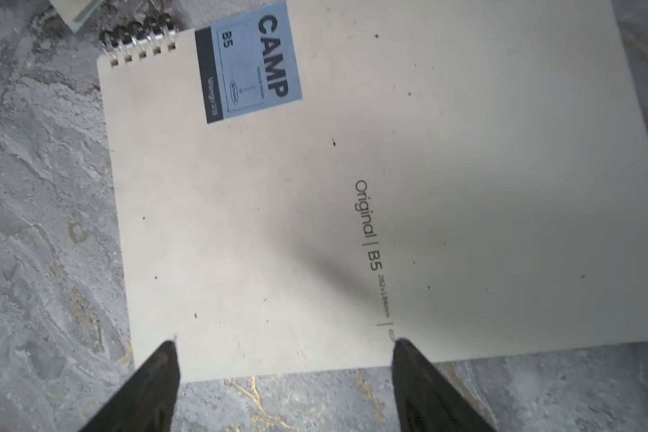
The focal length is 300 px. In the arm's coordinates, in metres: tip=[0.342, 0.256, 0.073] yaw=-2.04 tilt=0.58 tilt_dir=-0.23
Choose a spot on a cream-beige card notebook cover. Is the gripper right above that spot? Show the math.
Cream-beige card notebook cover: pixel (381, 150)
Where the gripper would land: (307, 306)
Offset right in the image ≈ 0.039 m
Offset up in the image ≈ 0.076 m
Image right, in the arm's axes = (cos(yaw), sin(yaw)) = (cos(-2.04), sin(-2.04)) = (-0.452, -0.892)
Image up, in the arm's axes = (-sin(yaw), cos(yaw)) = (0.892, -0.452)
Move = offset right × image right + offset up × image up = 0.039 × (-0.452, -0.892) + 0.076 × (0.892, -0.452) = (0.050, -0.069) m
Goal = tip + move = (0.342, 0.256) + (0.050, -0.069) = (0.392, 0.187) m
Distance to move = √(0.050² + (-0.069)²) = 0.085 m
Lined up (within 0.02 m)? 0.085 ≥ 0.02, so no
